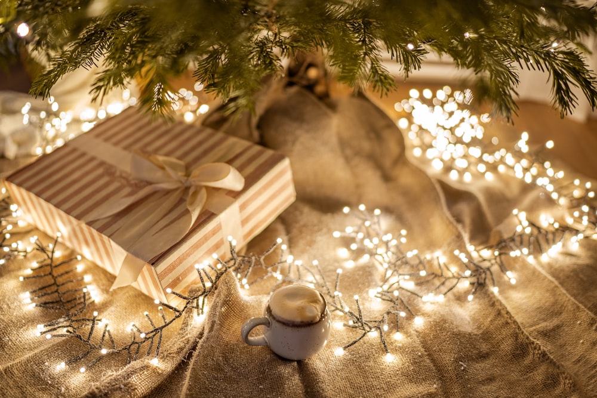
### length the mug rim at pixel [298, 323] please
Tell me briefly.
close to 0.074 meters

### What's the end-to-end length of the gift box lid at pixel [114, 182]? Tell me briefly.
About 0.406 meters, I think.

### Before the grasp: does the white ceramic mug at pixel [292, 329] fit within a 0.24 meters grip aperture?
yes

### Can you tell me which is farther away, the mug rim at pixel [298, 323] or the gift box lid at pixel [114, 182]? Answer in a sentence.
The gift box lid is the farther one.

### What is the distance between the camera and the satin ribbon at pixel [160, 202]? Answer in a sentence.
It's 1.008 meters away.

